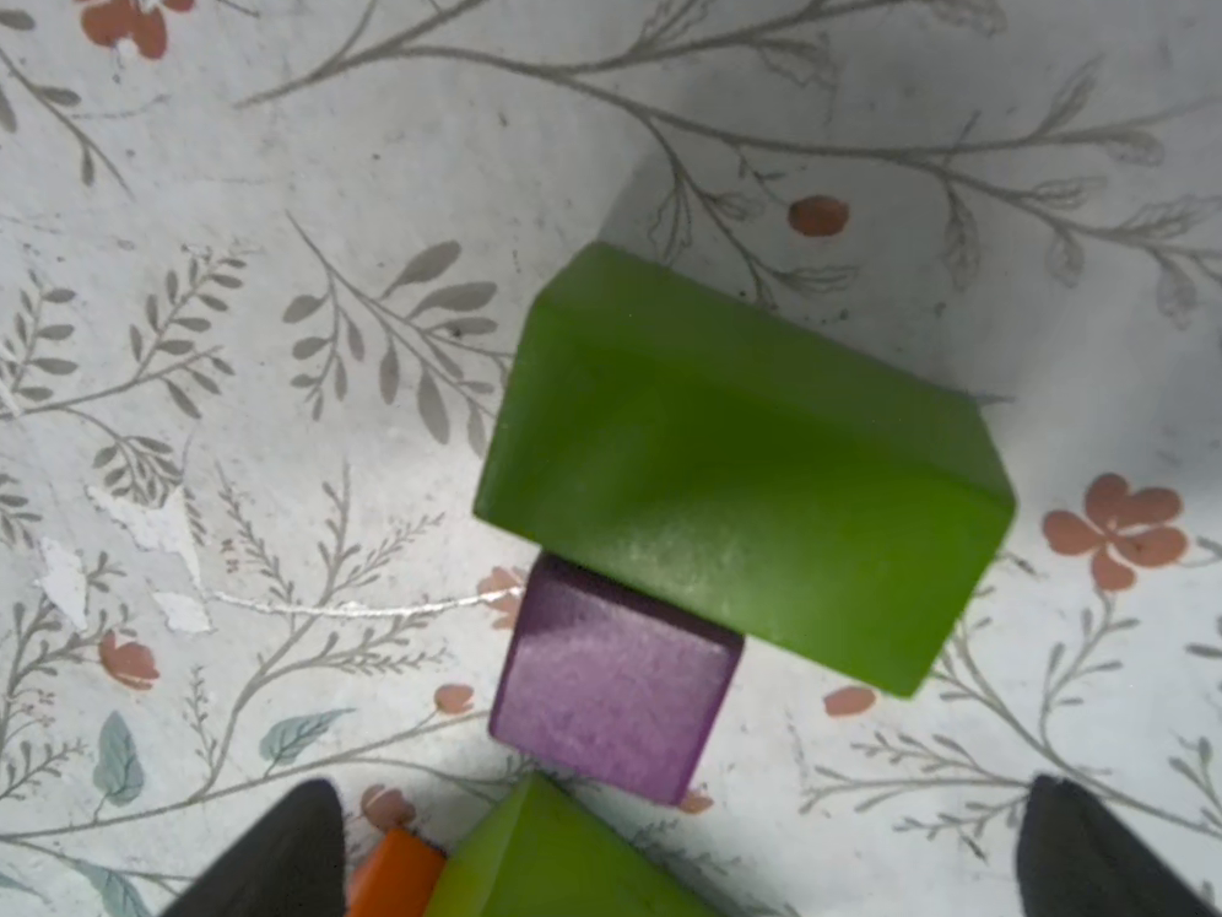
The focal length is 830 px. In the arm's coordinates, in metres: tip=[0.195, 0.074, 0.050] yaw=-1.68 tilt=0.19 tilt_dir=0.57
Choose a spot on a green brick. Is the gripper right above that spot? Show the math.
Green brick: at (740, 469)
Going straight down, the gripper lands at: (718, 726)
Gap right in the image ~ 0.002 m
Gap up in the image ~ 0.036 m
Image right, in the arm's axes = (cos(yaw), sin(yaw)) = (cos(-1.68), sin(-1.68)) = (-0.109, -0.994)
Image up, in the arm's axes = (-sin(yaw), cos(yaw)) = (0.994, -0.109)
Move = gap right * image right + gap up * image up = 0.002 * (-0.109, -0.994) + 0.036 * (0.994, -0.109) = (0.036, -0.006) m
Target = tip + move = (0.195, 0.074) + (0.036, -0.006) = (0.231, 0.068) m
Length of the move = sqrt(0.036**2 + (-0.006)**2) = 0.036 m
Lined up (within 0.02 m)? 0.036 >= 0.02, so no
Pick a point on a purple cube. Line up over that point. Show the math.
Purple cube: at (606, 716)
Going straight down, the gripper lands at: (718, 726)
Gap right in the image ~ -0.015 m
Gap up in the image ~ 0.000 m
Image right, in the arm's axes = (cos(yaw), sin(yaw)) = (cos(-1.68), sin(-1.68)) = (-0.109, -0.994)
Image up, in the arm's axes = (-sin(yaw), cos(yaw)) = (0.994, -0.109)
Move = gap right * image right + gap up * image up = -0.015 * (-0.109, -0.994) + 0.000 * (0.994, -0.109) = (0.002, 0.015) m
Target = tip + move = (0.195, 0.074) + (0.002, 0.015) = (0.197, 0.089) m
Length of the move = sqrt(0.002**2 + 0.015**2) = 0.015 m
Lined up to begin with (within 0.02 m)? 0.015 < 0.02, so yes
